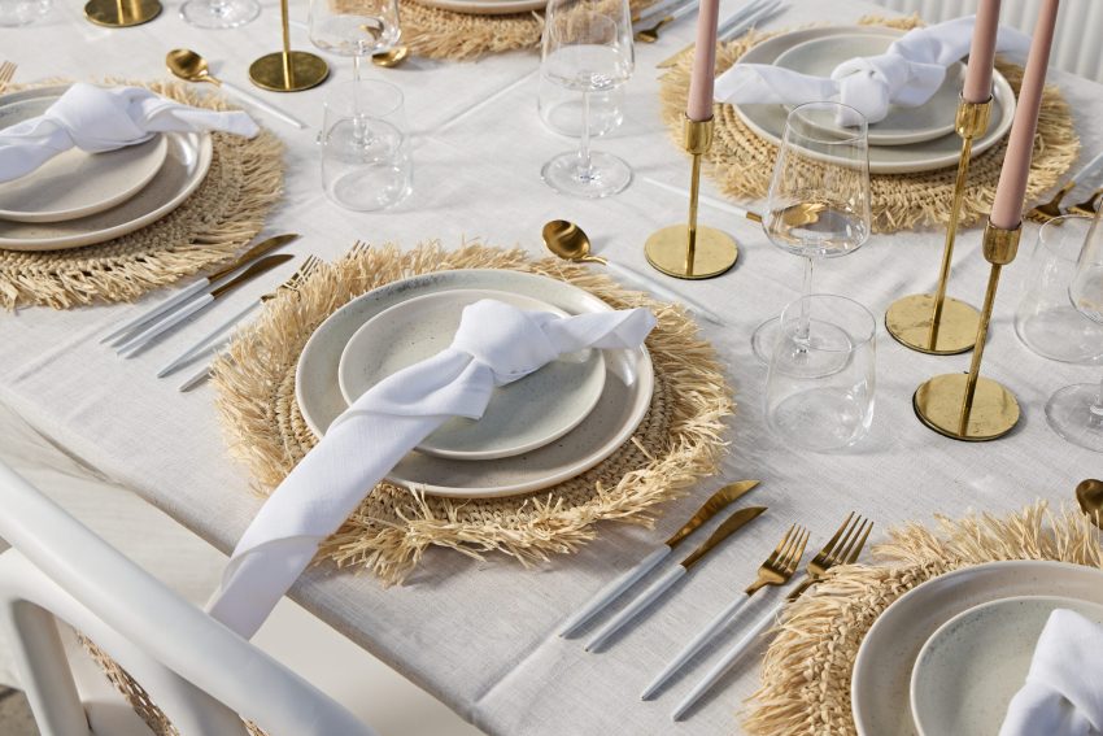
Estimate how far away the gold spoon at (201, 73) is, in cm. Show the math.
Edges: (165, 64), (306, 125)
Physical size across the line of sight ≈ 14.7 cm
Size in the image = sqrt((306 - 165)^2 + (125 - 64)^2) = 154 px
Focal length ≈ 2390 px
Distance = focal length * physical size / size in the image = 2390 * 14.7 / 154 = 228.1 cm
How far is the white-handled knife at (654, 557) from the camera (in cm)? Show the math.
Edges: (557, 636), (748, 480)
Physical size across the line of sight ≈ 17.9 cm
Size in the image = sqrt((748 - 557)^2 + (636 - 480)^2) = 247 px
Distance = focal length * physical size / size in the image = 2390 * 17.9 / 247 = 173.2 cm
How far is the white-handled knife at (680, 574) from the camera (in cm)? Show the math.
Edges: (586, 651), (756, 506)
Physical size across the line of sight ≈ 16.1 cm
Size in the image = sqrt((756 - 586)^2 + (651 - 506)^2) = 223 px
Distance = focal length * physical size / size in the image = 2390 * 16.1 / 223 = 172.6 cm
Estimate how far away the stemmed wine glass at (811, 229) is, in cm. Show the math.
Edges: (823, 102), (806, 339)
Physical size across the line of sight ≈ 18.1 cm
Size in the image = sqrt((823 - 806)^2 + (339 - 102)^2) = 238 px
Distance = focal length * physical size / size in the image = 2390 * 18.1 / 238 = 181.8 cm
